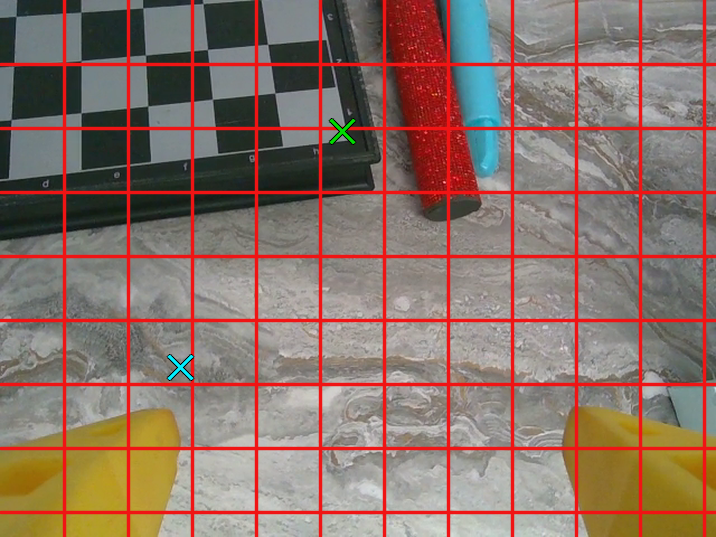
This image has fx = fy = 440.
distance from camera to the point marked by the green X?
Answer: about 28.0 centimetres
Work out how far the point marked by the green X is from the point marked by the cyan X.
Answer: about 18.0 centimetres
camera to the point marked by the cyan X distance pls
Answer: about 27.1 centimetres
